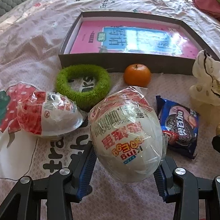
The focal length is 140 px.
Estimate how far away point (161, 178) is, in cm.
7.4
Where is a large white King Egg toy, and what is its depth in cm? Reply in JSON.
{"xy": [126, 134], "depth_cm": 8.0}
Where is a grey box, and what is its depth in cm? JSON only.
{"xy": [126, 64], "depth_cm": 20.6}
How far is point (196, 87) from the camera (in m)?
0.158
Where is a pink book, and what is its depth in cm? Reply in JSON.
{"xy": [133, 39], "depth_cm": 27.8}
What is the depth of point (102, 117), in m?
0.091
